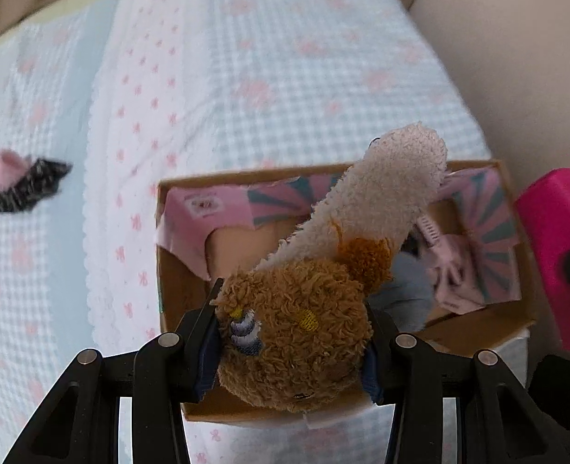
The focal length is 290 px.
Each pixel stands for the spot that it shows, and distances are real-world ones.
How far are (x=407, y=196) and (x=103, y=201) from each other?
1.052 feet

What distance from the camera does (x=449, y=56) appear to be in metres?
0.514

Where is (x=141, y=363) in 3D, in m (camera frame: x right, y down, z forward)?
(-0.039, 0.036, 0.065)

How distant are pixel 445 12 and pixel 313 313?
2.555ft

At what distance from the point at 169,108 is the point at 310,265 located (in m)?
0.320

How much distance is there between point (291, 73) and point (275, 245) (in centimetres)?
23.3

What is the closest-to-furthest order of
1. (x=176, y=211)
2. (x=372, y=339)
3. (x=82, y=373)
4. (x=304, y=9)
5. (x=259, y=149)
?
(x=82, y=373)
(x=372, y=339)
(x=176, y=211)
(x=259, y=149)
(x=304, y=9)

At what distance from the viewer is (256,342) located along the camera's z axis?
0.284ft

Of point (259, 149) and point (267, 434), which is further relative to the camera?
point (259, 149)

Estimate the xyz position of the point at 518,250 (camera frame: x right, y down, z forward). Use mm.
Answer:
(228, 21, 210)

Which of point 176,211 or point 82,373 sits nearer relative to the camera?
point 82,373

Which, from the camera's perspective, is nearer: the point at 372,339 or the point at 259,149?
the point at 372,339

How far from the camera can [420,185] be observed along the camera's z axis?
4.08 inches

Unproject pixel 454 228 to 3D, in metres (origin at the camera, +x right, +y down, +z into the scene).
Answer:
(0.202, -0.003, 0.298)

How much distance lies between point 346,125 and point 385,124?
2.13 inches

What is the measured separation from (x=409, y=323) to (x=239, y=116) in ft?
0.942

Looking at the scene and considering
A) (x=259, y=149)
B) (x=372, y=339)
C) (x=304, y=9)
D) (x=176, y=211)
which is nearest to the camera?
(x=372, y=339)

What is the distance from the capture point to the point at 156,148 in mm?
307

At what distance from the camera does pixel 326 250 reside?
4.23 inches

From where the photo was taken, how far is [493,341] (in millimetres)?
183

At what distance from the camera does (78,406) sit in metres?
0.046

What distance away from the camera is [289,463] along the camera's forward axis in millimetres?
233

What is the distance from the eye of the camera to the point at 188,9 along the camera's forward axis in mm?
365
